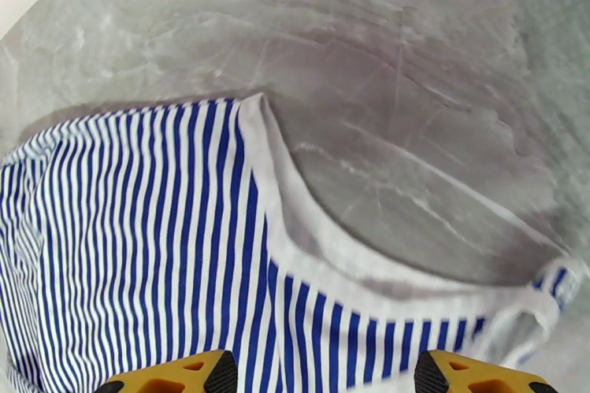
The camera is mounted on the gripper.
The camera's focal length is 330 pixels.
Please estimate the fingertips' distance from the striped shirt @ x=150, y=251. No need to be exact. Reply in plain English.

roughly 13 centimeters

